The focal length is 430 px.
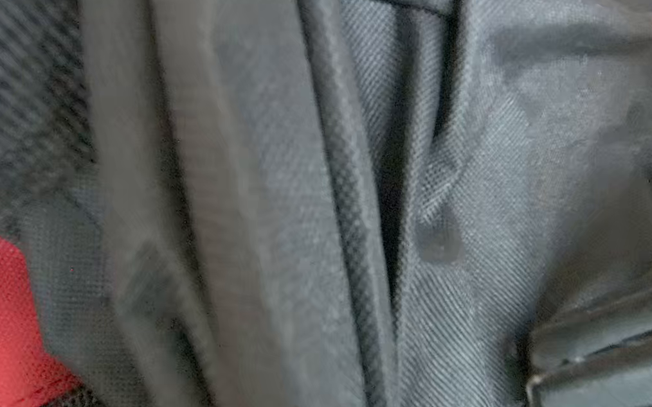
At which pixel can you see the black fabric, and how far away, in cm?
(534,120), 11.0 cm

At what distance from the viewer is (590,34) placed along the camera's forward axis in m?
0.117

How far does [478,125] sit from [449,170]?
0.014 meters

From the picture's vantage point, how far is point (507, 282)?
0.105 metres

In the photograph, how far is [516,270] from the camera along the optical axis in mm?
106

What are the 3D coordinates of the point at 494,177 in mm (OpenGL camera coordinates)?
(42, 6, -103)

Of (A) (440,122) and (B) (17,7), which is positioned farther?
(A) (440,122)

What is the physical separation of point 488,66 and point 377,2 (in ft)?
0.100

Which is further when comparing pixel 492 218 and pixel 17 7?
pixel 492 218

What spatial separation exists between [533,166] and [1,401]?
0.140 meters

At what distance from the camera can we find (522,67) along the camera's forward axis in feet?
0.352

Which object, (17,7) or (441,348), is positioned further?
(441,348)

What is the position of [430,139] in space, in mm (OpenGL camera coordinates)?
(23, 13, -92)

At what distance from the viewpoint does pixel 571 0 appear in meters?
0.110

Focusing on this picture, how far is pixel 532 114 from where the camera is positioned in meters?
0.110

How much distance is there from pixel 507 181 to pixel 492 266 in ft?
0.067

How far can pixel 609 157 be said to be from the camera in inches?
4.88

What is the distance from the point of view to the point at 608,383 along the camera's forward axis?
9.5 centimetres
